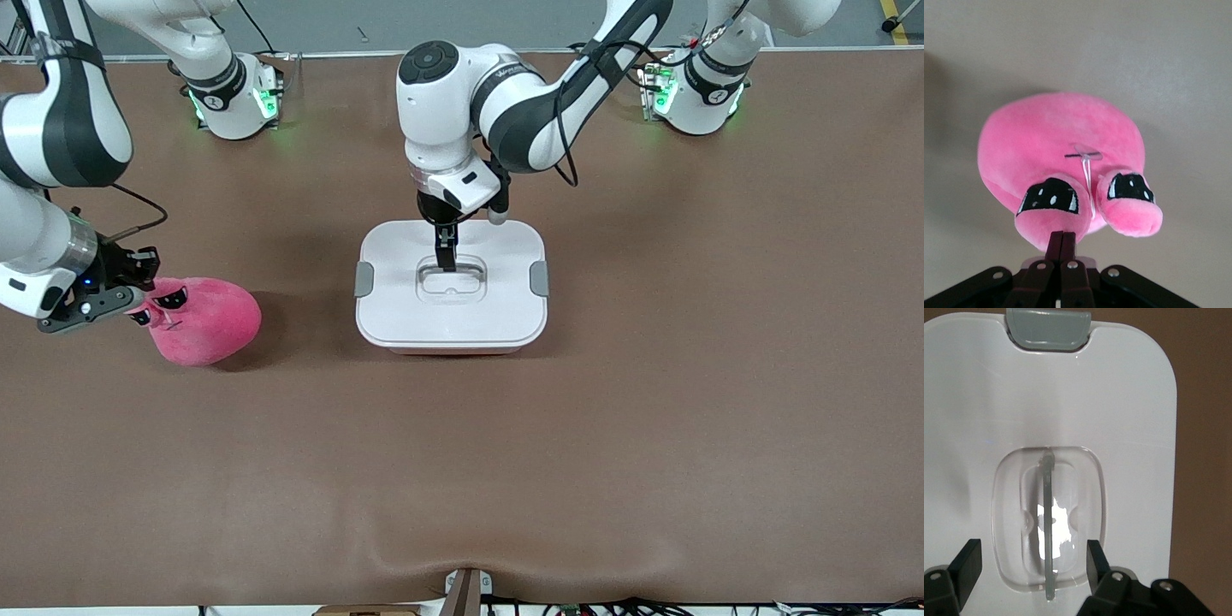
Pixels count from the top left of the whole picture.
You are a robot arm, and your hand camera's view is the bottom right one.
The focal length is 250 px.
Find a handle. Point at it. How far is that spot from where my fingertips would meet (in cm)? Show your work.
Where the fingertips would meet: at (1033, 558), depth ≈ 16.4 cm
Handle: at (1047, 501), depth ≈ 20.6 cm
Forward = object depth - fingertip depth = 20.6 - 16.4 = 4.2 cm
Right of the fingertips ≈ 0.9 cm
Down from the fingertips ≈ -3.2 cm
Distance = sqrt(forward^2 + right^2 + down^2) = sqrt(4.2^2 + 0.9^2 + (-3.2)^2) = 5.4 cm
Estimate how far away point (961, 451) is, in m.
0.190
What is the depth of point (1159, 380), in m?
0.211
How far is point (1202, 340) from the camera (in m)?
0.384
